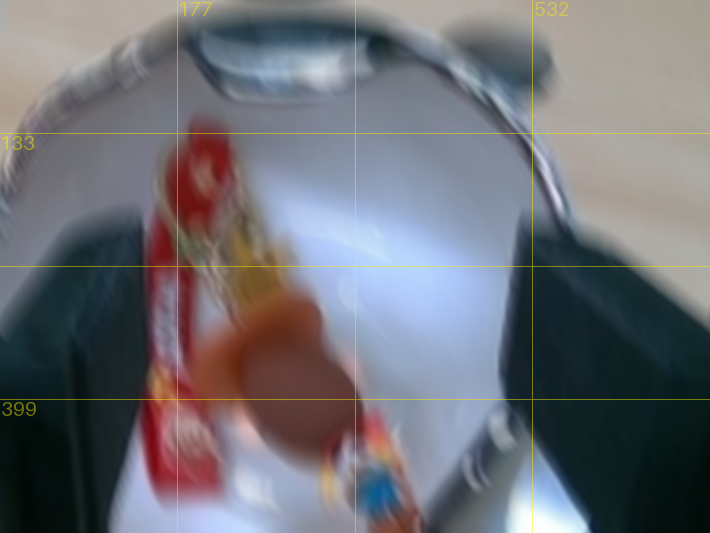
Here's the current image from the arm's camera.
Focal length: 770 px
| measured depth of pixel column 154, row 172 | 21.3 cm |
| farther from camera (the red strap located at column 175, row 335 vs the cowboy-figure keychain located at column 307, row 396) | The red strap |
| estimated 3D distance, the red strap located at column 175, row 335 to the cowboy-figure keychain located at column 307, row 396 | 5.6 cm |
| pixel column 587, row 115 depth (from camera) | 31.1 cm |
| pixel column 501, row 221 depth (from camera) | 18.3 cm |
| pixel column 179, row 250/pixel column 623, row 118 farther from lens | Pixel column 623, row 118 |
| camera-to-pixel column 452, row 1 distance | 35.6 cm |
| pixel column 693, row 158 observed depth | 29.6 cm |
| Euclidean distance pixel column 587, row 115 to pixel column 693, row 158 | 4.1 cm |
